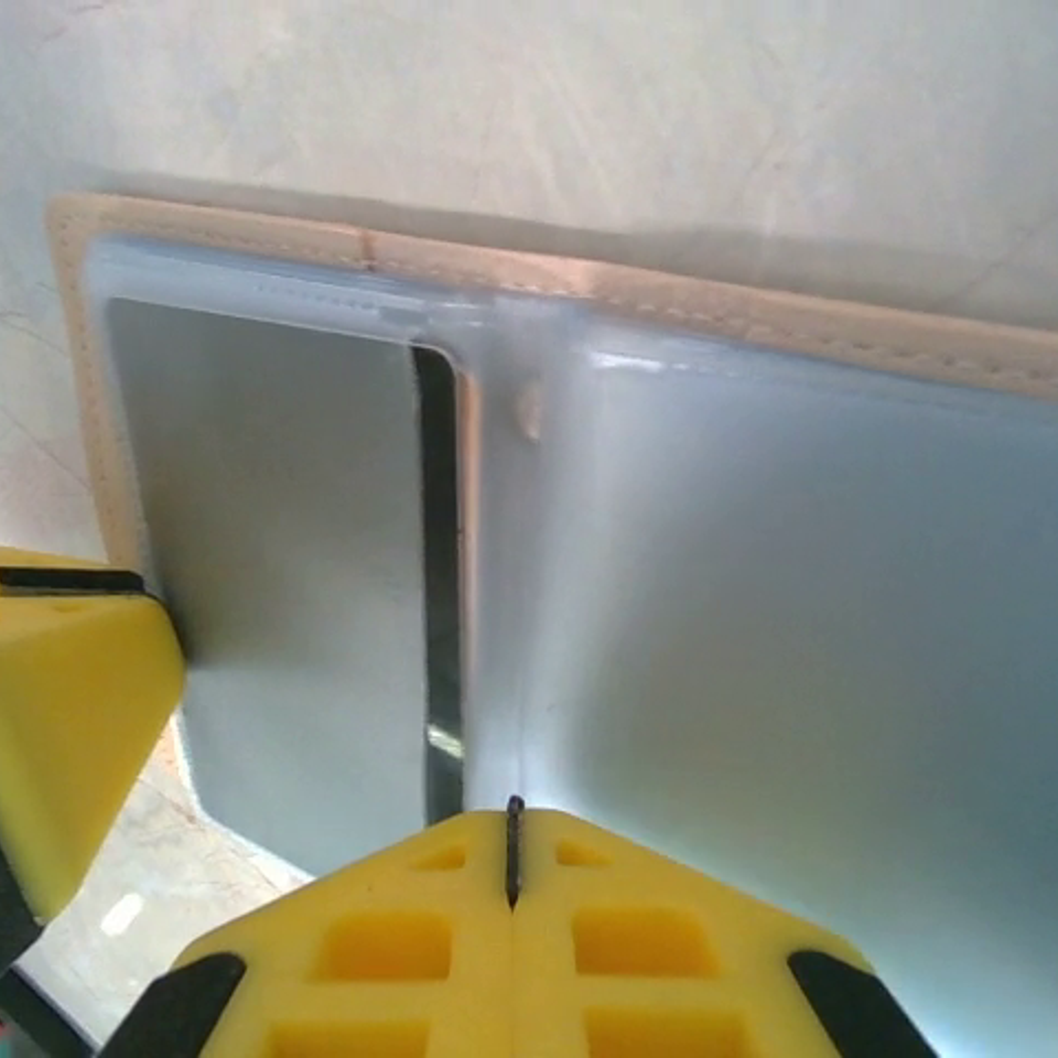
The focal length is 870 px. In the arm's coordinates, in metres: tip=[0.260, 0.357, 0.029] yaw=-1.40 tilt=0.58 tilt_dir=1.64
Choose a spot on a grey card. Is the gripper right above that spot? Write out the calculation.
Grey card: pixel (267, 554)
Going straight down, the gripper lands at: (591, 766)
Error right in the picture ≈ -0.052 m
Error up in the picture ≈ 0.018 m
Picture right, in the arm's axes = (cos(yaw), sin(yaw)) = (cos(-1.40), sin(-1.40)) = (0.170, -0.985)
Picture up, in the arm's axes = (-sin(yaw), cos(yaw)) = (0.985, 0.170)
Move = error right * picture right + error up * picture up = -0.052 * (0.170, -0.985) + 0.018 * (0.985, 0.170) = (0.009, 0.054) m
Goal = tip + move = (0.260, 0.357) + (0.009, 0.054) = (0.269, 0.411) m
Distance to move = sqrt(0.009^2 + 0.054^2) = 0.055 m
Lined up (within 0.02 m)? 0.055 >= 0.02, so no
